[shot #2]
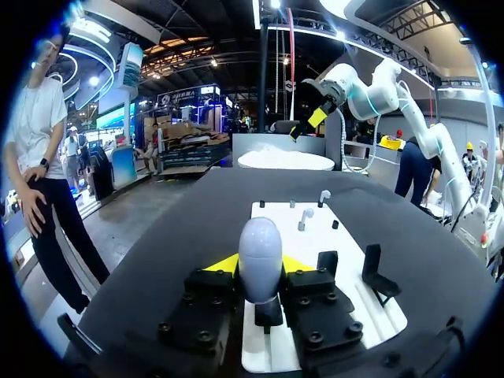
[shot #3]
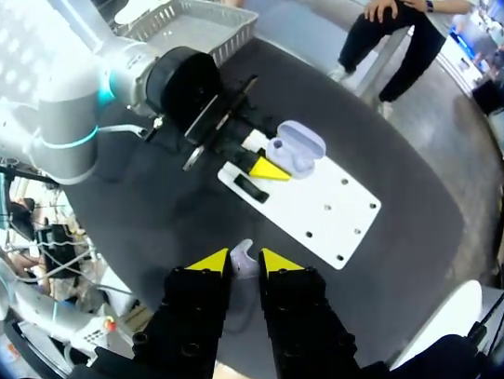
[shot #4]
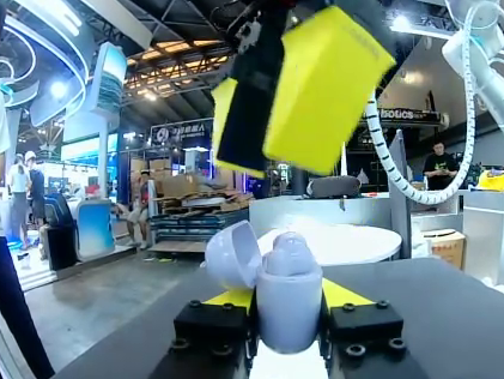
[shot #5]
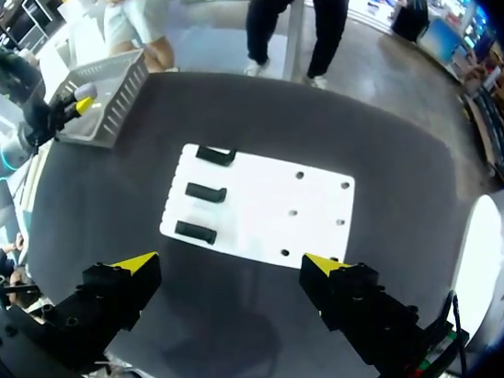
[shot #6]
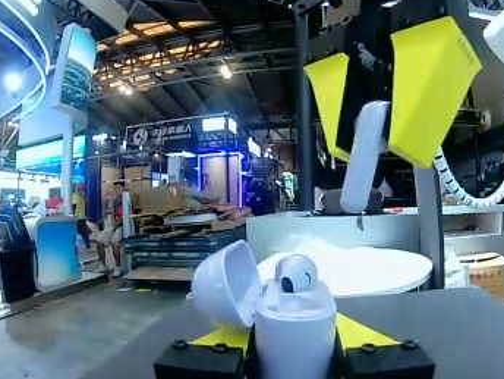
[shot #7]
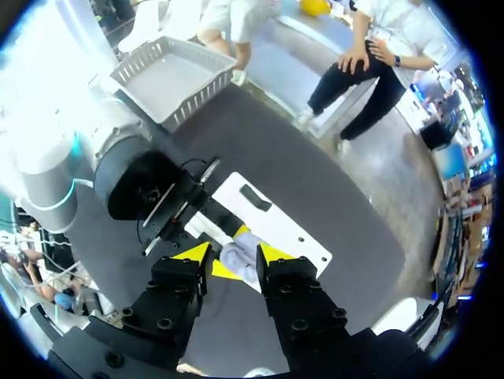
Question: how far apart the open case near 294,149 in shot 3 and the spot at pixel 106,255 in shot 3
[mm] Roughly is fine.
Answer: 462 mm.

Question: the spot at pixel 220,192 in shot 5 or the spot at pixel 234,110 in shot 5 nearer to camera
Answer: The spot at pixel 220,192 in shot 5.

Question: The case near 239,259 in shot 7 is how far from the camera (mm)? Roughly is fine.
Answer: 141 mm.

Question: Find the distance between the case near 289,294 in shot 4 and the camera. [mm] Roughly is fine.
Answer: 74 mm.

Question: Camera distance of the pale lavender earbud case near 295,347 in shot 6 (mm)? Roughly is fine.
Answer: 74 mm.

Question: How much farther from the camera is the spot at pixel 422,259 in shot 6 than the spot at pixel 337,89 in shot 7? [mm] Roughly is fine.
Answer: 352 mm.

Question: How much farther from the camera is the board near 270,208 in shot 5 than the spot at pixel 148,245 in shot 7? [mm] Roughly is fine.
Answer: 132 mm.

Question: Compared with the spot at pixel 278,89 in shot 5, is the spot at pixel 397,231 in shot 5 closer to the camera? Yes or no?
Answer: Yes.

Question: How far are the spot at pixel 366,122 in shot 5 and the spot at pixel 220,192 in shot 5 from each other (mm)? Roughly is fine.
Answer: 315 mm.

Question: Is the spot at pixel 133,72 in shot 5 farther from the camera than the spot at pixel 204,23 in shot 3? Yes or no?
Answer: No.

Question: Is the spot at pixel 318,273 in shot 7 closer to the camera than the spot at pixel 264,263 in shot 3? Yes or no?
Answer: No.

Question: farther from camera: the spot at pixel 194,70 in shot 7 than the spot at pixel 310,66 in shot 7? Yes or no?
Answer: No.

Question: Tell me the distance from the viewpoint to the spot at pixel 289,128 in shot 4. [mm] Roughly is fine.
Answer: 67 mm.

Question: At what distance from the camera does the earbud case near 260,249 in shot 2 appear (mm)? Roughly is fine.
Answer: 82 mm.

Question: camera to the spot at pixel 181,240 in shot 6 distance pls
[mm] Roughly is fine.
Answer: 2955 mm.

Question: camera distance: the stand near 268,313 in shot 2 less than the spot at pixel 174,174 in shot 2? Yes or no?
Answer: Yes.

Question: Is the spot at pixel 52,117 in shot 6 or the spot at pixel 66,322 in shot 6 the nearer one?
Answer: The spot at pixel 66,322 in shot 6.

